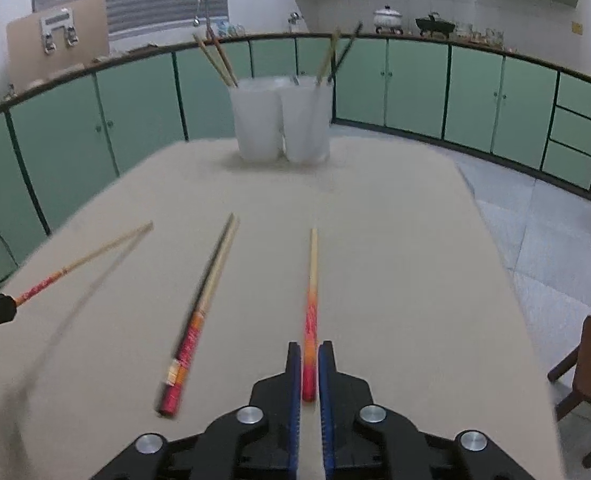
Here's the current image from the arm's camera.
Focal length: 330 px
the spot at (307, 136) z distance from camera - 0.47 m
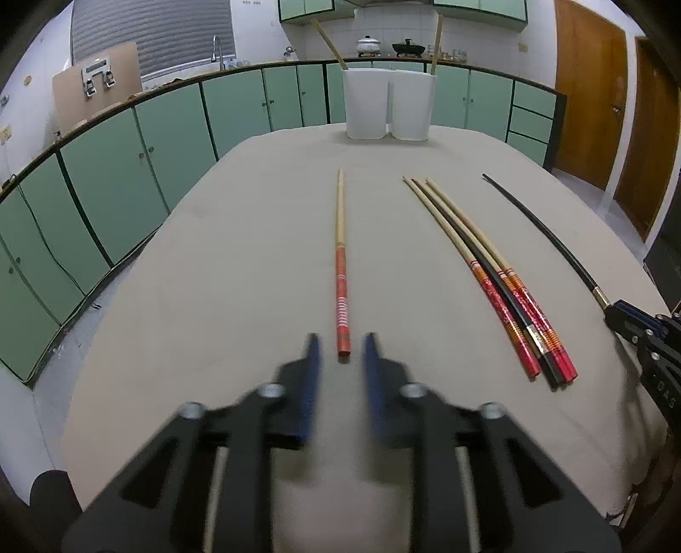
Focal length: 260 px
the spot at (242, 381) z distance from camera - 0.12 m
